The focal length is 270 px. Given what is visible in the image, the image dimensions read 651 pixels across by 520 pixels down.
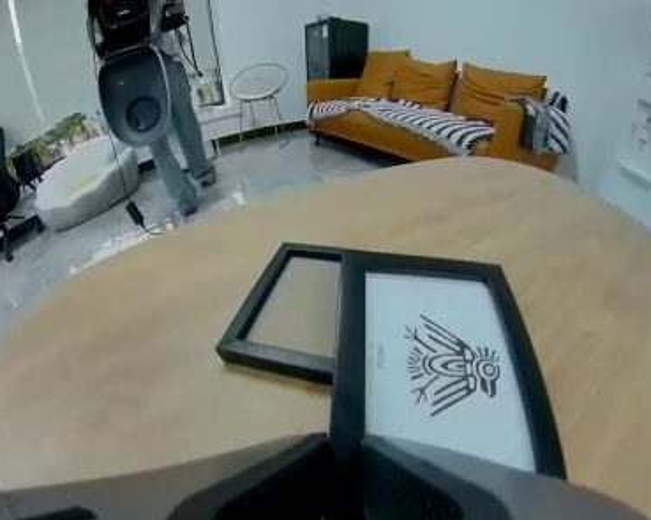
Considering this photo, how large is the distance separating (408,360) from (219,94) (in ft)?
10.262

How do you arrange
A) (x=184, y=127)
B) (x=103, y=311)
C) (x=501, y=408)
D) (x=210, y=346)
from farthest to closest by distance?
(x=184, y=127) > (x=103, y=311) > (x=210, y=346) > (x=501, y=408)

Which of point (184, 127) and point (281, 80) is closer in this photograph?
point (184, 127)

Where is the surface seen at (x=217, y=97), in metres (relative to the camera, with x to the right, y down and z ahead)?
(-1.083, -1.654, 2.497)

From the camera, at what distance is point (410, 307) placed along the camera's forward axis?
138 mm

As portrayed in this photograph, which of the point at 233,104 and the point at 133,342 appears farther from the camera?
the point at 233,104

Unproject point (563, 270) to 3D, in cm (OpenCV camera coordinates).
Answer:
(22.1, 0.1, 19.5)

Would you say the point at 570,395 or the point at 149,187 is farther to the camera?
the point at 149,187

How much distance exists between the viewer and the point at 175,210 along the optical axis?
1.507m

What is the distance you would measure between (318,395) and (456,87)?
1958 millimetres

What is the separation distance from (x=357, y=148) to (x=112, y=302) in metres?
2.160

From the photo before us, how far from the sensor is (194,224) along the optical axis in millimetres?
289

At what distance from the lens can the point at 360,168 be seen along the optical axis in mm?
1738

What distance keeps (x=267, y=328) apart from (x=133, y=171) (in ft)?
7.712

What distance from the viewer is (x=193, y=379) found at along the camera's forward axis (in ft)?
0.458

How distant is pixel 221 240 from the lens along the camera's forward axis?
25.7 cm

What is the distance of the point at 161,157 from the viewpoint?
130.9 centimetres

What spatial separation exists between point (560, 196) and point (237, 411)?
1.637 ft

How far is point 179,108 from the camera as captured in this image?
1.390m

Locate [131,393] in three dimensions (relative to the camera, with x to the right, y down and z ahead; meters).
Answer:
(-0.122, 0.077, 0.133)

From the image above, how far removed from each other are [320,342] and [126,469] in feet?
0.429

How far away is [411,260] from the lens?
158mm

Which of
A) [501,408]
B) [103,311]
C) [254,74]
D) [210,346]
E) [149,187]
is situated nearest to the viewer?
[501,408]
